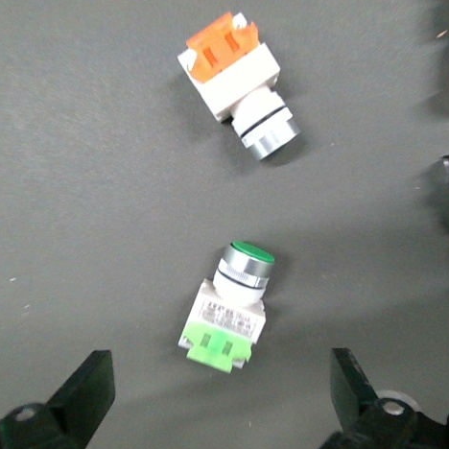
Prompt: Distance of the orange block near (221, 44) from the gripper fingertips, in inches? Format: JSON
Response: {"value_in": 5.8}

